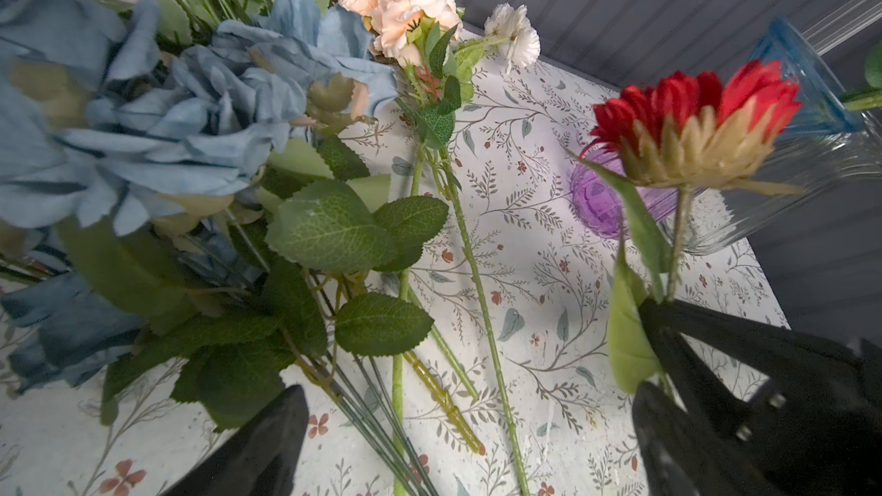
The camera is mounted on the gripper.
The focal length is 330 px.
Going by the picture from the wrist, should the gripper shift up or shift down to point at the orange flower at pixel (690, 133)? Up.
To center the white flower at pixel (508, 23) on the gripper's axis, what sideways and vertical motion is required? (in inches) 2.1 in to the right / 4.0 in up.
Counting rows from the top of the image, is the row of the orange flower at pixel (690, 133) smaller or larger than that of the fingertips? Smaller.
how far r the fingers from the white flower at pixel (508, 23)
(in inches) About 15.8 in.
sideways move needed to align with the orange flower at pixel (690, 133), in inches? 3.7 in to the right.
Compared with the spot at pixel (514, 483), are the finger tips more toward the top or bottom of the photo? Top.
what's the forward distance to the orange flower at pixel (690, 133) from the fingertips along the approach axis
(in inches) About 2.9 in.
